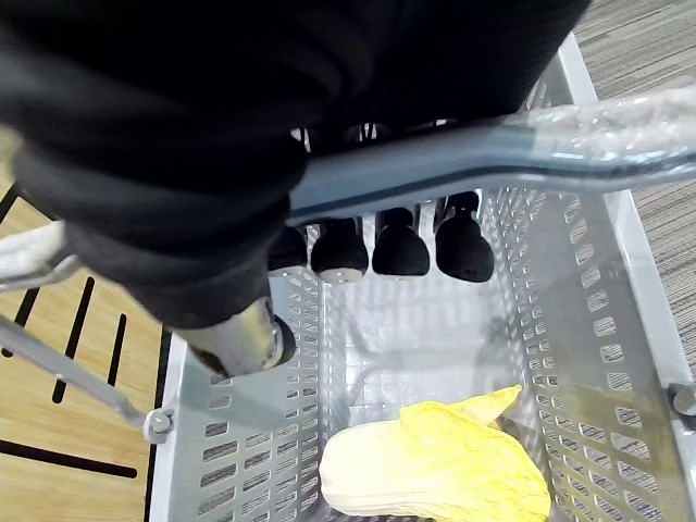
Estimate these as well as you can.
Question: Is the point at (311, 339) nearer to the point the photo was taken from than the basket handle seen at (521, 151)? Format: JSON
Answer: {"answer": false}

